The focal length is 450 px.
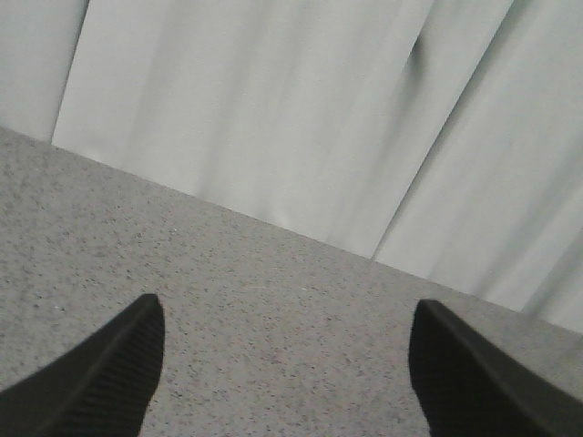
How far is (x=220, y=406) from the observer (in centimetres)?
33.4

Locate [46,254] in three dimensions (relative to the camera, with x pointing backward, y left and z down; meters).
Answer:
(-0.387, 0.210, 0.046)

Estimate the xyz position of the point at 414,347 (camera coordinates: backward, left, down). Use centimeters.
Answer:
(-11.1, -3.0, 3.6)

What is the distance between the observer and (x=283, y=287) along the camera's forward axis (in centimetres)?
49.2

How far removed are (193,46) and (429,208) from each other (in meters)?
0.36

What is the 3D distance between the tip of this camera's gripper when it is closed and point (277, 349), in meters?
0.31

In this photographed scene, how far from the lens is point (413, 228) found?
0.62 m

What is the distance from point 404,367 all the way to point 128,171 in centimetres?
39.0

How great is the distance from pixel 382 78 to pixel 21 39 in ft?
1.29

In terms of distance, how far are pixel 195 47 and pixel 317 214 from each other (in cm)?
25.8

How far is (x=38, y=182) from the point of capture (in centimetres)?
46.6

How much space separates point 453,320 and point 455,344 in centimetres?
1.1

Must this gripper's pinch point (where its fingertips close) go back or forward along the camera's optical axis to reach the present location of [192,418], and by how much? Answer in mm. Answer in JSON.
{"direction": "forward", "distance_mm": 201}

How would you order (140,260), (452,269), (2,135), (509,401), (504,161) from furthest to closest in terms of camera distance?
(452,269) → (504,161) → (2,135) → (140,260) → (509,401)

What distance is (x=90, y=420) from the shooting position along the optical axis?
0.07 metres

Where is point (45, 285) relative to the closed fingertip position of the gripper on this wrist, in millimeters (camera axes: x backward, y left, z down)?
(-243, 196, 35)

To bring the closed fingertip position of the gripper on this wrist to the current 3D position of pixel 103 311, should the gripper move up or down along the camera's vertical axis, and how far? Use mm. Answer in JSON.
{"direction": "down", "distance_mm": 56}

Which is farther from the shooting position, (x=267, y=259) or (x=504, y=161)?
(x=504, y=161)

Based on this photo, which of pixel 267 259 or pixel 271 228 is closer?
pixel 267 259

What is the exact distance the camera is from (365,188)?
1.963 ft

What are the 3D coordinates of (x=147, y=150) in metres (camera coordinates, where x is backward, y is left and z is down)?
(-0.545, 0.176, -0.060)

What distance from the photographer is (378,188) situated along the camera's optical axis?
1.952ft

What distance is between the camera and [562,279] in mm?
696

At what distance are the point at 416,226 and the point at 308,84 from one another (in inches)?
9.66

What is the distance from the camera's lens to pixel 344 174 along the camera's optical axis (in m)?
0.58

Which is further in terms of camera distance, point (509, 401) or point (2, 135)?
point (2, 135)

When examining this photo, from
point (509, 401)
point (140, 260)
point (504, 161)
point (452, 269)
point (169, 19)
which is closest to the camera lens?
point (509, 401)
